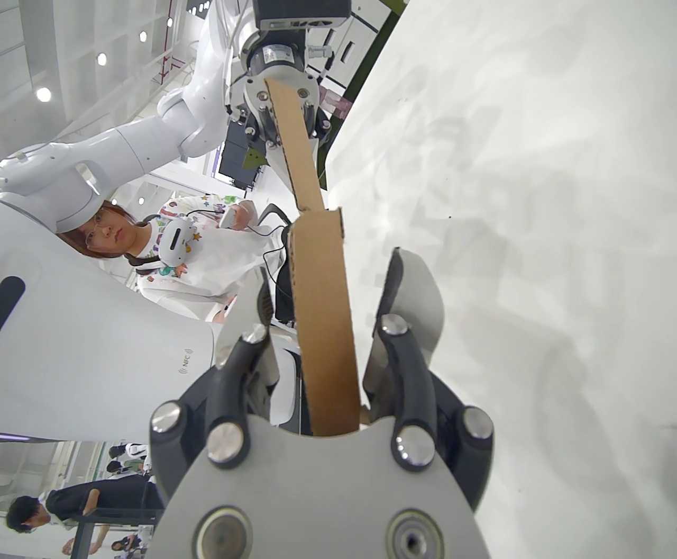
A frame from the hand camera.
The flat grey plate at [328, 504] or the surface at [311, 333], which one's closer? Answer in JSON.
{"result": "flat grey plate at [328, 504]"}
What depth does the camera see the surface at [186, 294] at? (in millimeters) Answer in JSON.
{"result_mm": 848}
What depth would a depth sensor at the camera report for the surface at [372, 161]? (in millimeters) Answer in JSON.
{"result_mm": 412}
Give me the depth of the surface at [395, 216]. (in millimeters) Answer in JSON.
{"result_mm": 326}
